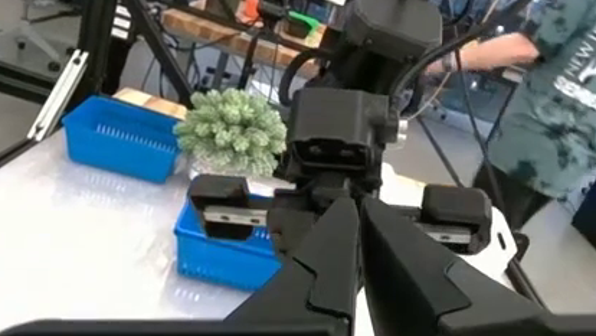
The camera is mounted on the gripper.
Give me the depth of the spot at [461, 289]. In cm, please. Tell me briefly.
The depth is 6.5 cm.
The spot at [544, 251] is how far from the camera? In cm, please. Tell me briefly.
That's 252.1 cm.
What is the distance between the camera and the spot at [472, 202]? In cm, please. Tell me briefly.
Around 28.3 cm.
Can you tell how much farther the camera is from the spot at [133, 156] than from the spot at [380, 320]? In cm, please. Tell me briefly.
Looks like 44.8 cm.
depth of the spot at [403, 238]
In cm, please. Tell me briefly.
Looks like 8.3 cm.
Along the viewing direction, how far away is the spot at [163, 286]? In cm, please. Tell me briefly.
Somewhere near 42.4 cm.
